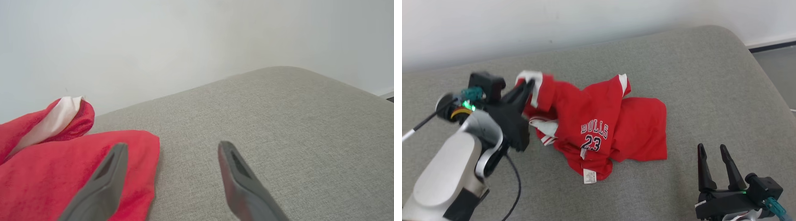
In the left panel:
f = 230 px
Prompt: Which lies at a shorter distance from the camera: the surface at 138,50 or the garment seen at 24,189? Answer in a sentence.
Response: Between the surface at 138,50 and the garment seen at 24,189, the one more in the foreground is the garment seen at 24,189.

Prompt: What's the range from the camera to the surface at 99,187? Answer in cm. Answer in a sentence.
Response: The camera is separated from the surface at 99,187 by 7.4 cm.

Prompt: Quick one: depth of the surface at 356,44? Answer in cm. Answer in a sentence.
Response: The surface at 356,44 sits 68.5 cm from the camera.

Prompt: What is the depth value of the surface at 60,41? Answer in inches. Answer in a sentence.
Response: The estimated depth of the surface at 60,41 from the camera is 20.5 in.

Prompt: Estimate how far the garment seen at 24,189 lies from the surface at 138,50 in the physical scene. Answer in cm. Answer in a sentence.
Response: The distance of the surface at 138,50 from the garment seen at 24,189 is about 45.7 cm.

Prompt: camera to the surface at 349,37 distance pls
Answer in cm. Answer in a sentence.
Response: From the lens, the surface at 349,37 is about 67.1 cm away.

